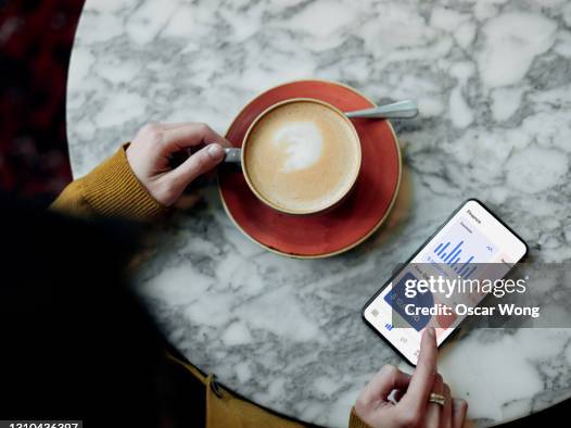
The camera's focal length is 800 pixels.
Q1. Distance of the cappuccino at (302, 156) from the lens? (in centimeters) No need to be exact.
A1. 66 cm.

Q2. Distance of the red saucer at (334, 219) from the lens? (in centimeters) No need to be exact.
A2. 68 cm.

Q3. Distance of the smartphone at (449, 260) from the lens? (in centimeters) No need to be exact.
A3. 68 cm.

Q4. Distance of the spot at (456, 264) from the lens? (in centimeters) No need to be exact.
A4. 68 cm.

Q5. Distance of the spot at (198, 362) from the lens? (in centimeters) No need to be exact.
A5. 69 cm.

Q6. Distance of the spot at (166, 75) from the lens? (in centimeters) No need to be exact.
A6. 72 cm.

